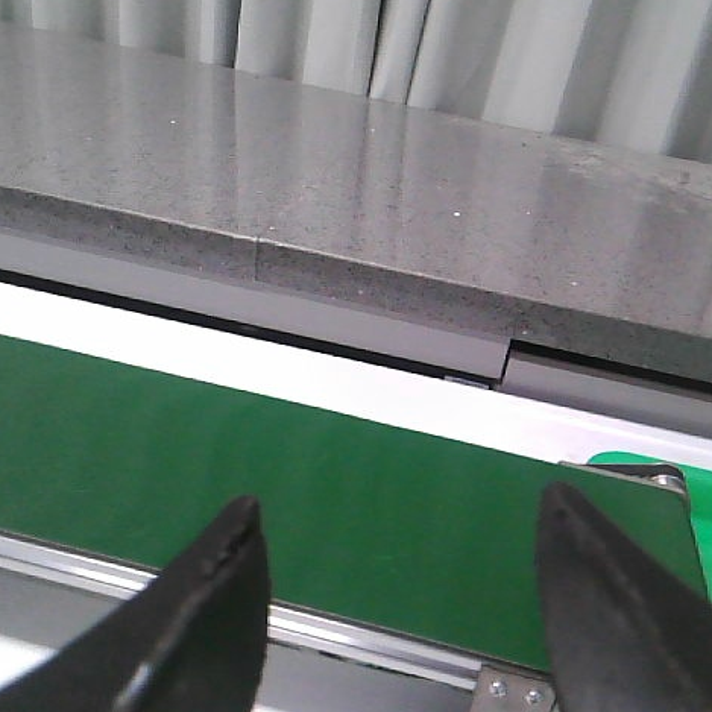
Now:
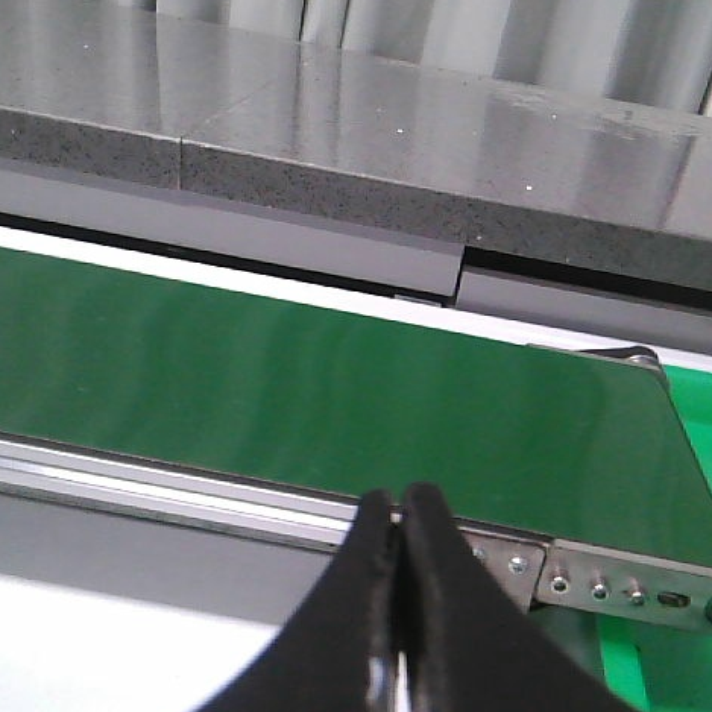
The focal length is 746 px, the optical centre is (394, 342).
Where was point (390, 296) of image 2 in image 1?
[441, 378]
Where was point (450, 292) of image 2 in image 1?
[497, 374]
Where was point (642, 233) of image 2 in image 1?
[680, 335]
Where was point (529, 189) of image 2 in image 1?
[574, 284]
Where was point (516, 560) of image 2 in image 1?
[533, 694]
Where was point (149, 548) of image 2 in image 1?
hidden
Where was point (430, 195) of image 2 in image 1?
[480, 293]
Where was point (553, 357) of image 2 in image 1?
[582, 478]
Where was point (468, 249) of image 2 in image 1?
[514, 341]
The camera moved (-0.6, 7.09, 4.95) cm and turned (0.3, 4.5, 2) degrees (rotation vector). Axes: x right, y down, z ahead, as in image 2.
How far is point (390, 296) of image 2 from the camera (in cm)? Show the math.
Match in image 1: (441, 378)
Lens distortion: small
With the camera's turn undone = (441, 378) rotated by (-0.3, -4.5, -2) degrees = (384, 381)
Shift in y = 381 - 296 = 85 px
Pixels from centre = 381 - 342 = 39 px
Depth = (focal length * move down - pixels from centre * move ahead) / shift = (746 * 7.09 - 39 * 4.95) / 85 = (5289.14 - 193.05) / 85 = 5096.09 / 85 = 60.0 cm
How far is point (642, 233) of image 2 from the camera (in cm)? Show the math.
Match in image 1: (680, 335)
Lens distortion: small
With the camera's turn undone = (680, 335) rotated by (-0.3, -4.5, -2) degrees = (614, 330)
Shift in y = 330 - 233 = 97 px
Pixels from centre = 330 - 342 = -12 px
Depth = (focal length * move down - pixels from centre * move ahead) / shift = (746 * 7.09 - (-12) * 4.95) / 97 = (5289.14 - (-59.4)) / 97 = 5348.54 / 97 = 55.1 cm
